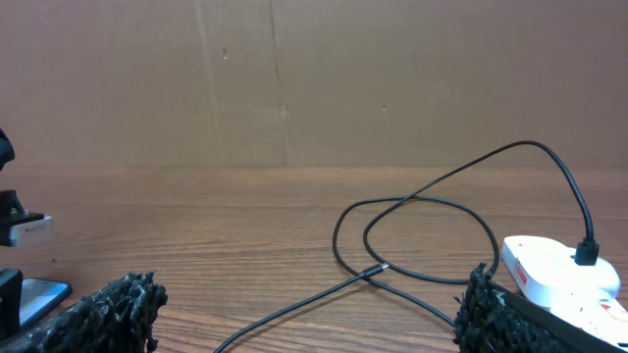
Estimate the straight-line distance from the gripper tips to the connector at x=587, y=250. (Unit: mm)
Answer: 286 mm
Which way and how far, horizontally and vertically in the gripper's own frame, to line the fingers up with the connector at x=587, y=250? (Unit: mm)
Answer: 229 mm to the right; 95 mm down
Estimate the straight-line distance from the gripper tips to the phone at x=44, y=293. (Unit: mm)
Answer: 415 mm
